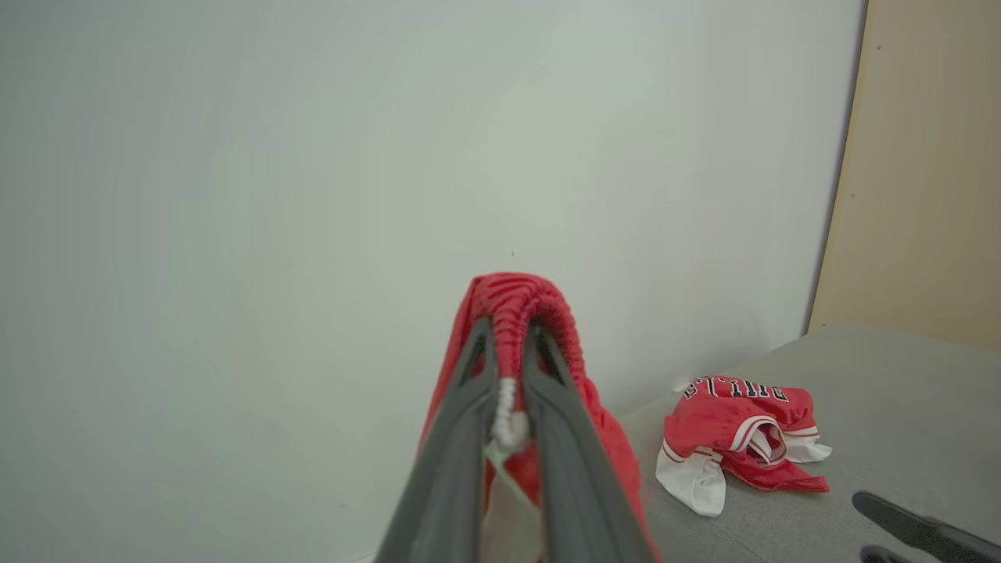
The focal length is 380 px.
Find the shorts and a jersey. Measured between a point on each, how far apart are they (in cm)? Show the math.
Shorts: at (511, 309), depth ≈ 9.3 cm
Jersey: at (739, 430), depth ≈ 46.5 cm
Difference across the image ≈ 33.3 cm
Depth difference = 46.5 - 9.3 = 37.2 cm
Total distance = √(difference across the image² + depth difference²) = √(33.3² + 37.2²) = 49.9 cm
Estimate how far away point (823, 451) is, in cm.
48.9
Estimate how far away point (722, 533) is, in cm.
44.2
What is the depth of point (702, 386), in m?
0.552
